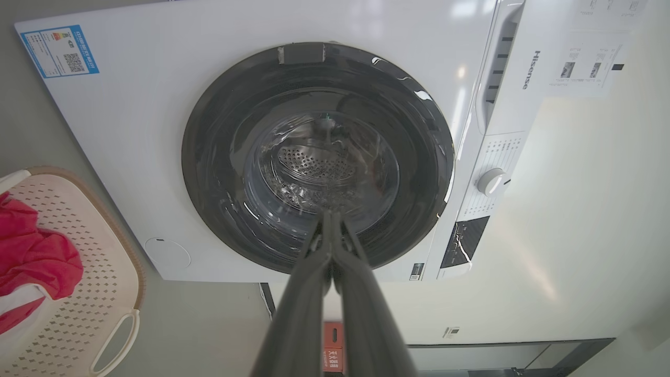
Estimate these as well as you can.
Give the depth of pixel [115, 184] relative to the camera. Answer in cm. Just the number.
54
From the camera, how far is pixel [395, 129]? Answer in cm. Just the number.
45
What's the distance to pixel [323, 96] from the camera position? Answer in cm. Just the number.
42
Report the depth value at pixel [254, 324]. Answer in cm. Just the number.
142
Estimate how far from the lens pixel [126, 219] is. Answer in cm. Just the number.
59
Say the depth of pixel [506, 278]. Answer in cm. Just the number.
115
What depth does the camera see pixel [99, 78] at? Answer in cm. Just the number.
42
